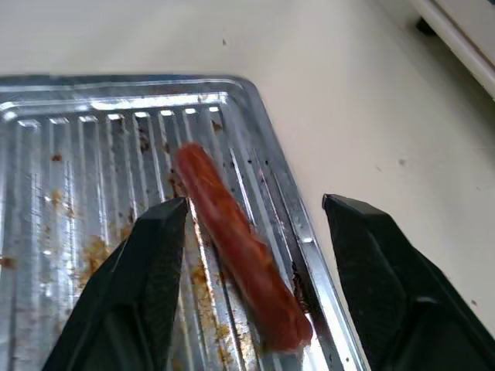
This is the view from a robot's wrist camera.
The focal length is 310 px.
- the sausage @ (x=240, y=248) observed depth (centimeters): 12
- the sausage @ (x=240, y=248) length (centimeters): 10
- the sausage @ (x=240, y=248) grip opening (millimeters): 17
